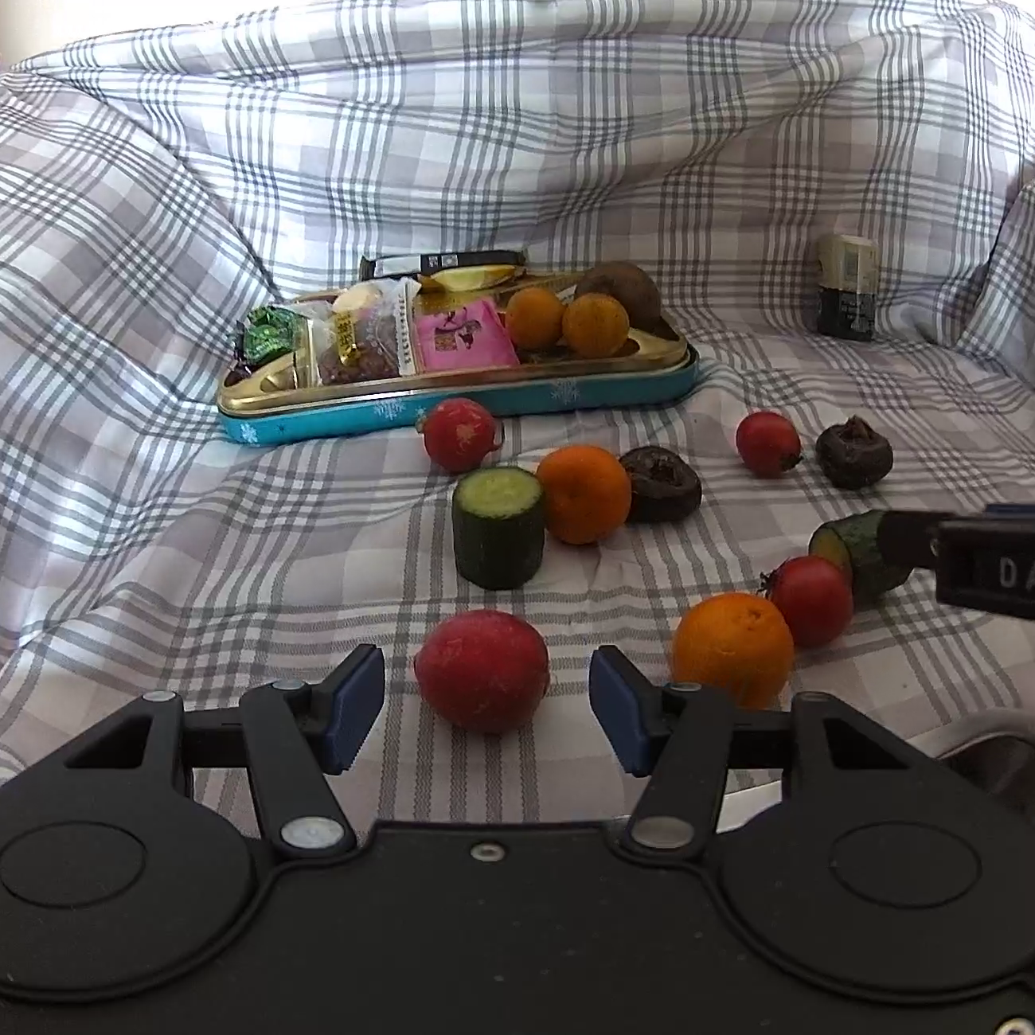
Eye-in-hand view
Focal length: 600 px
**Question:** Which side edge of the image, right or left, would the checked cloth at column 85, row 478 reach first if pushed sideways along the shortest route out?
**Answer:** left

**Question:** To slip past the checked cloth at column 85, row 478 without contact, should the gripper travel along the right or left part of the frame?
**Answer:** right

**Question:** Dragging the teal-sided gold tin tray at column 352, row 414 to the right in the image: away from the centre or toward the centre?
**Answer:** toward the centre

